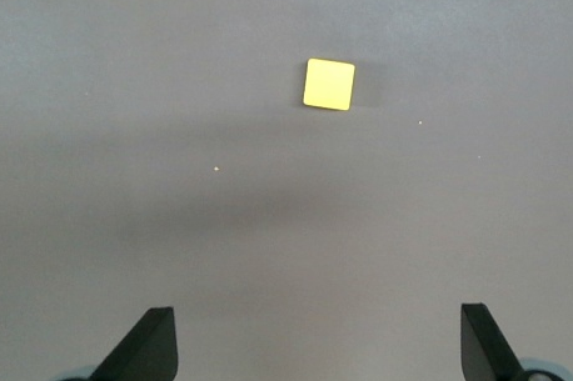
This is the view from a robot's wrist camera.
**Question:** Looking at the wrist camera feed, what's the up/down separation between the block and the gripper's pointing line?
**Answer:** Up: 81mm

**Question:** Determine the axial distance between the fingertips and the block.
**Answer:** Approximately 360mm

